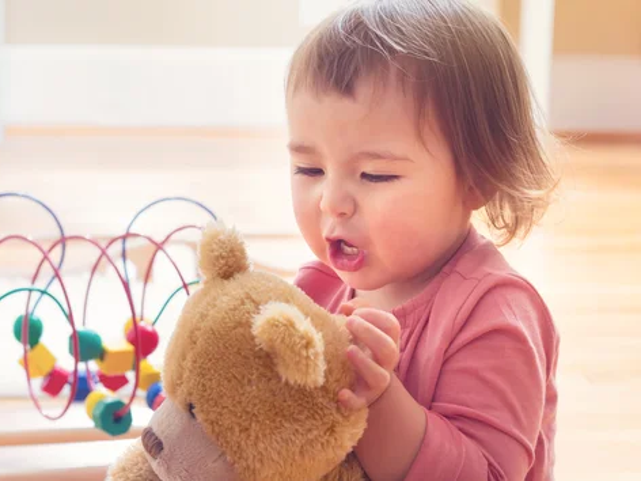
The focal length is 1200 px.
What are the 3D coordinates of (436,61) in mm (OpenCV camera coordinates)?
(76, -117, 783)

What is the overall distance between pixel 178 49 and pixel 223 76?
150 mm

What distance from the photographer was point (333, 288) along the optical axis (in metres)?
0.95

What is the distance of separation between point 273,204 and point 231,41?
117cm

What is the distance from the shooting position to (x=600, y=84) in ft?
11.6

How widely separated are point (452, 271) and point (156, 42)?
9.04 ft

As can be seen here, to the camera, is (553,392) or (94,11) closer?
(553,392)

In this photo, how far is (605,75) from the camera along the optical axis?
355 cm

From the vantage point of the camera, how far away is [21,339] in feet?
3.83

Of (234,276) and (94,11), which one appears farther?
(94,11)

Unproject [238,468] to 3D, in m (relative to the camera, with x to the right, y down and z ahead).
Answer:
(-0.05, 0.13, 0.69)

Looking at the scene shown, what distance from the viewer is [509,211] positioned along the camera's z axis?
2.88 feet

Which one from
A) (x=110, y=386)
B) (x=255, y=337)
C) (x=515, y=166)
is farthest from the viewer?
(x=110, y=386)

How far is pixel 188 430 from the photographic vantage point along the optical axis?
0.70 metres

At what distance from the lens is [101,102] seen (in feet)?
11.2

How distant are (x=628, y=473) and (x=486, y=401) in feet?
1.58

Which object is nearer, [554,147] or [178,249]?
[554,147]

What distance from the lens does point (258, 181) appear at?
8.85ft

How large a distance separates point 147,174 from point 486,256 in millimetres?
1991

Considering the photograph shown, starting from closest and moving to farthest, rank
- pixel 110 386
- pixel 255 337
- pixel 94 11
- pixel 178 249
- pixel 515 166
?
pixel 255 337
pixel 515 166
pixel 110 386
pixel 178 249
pixel 94 11

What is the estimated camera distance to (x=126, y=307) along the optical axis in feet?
5.37

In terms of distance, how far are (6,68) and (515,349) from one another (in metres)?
2.71

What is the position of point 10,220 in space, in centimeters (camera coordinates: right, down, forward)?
(-58, -4, 224)
